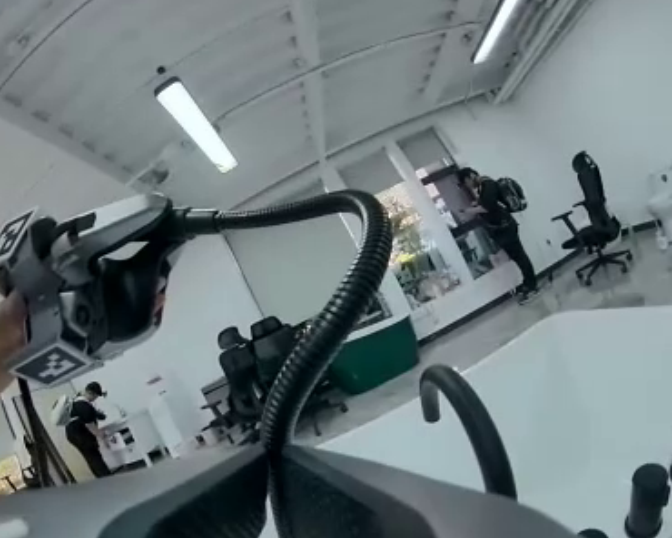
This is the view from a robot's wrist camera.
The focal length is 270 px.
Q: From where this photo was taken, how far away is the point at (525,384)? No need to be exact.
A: 0.8 metres
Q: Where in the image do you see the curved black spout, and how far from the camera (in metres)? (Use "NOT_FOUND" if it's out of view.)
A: (474,415), 0.2 metres
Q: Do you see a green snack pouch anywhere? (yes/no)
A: no
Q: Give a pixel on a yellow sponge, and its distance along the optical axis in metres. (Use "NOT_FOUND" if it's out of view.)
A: NOT_FOUND
